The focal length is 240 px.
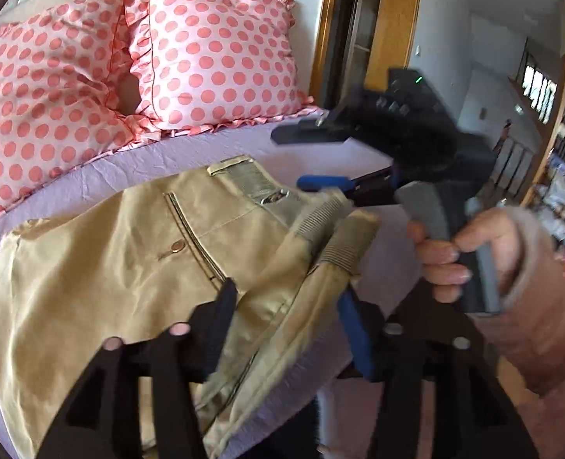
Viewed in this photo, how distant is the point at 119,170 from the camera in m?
0.297

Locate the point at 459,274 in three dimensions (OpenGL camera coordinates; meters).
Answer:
(0.115, -0.030, -0.122)

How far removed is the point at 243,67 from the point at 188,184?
1.074 ft

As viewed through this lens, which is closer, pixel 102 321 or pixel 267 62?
pixel 102 321

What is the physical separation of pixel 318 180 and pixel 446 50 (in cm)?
273.8

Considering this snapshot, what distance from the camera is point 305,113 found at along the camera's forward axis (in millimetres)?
577

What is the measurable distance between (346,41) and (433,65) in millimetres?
995

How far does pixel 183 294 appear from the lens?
0.141 meters

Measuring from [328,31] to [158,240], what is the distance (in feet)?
3.038

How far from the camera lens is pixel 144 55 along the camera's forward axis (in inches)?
13.14

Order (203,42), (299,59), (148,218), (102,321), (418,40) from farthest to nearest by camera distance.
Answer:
(418,40)
(299,59)
(203,42)
(148,218)
(102,321)

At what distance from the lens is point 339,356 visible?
0.146m

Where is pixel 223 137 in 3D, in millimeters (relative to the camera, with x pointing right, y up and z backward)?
(-111, 171, -413)

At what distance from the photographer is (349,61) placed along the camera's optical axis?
1.305 metres

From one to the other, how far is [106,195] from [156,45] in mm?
332

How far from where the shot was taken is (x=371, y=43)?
128.7cm

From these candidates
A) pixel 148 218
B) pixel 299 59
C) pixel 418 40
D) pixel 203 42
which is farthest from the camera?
pixel 418 40

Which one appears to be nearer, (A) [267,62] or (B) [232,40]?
(B) [232,40]

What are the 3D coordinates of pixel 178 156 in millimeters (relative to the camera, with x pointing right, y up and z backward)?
(-165, 114, -339)

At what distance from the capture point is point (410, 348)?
6.3 cm

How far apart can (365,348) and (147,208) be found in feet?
0.636

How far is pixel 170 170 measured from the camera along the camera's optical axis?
0.305 m

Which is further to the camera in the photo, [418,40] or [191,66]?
[418,40]
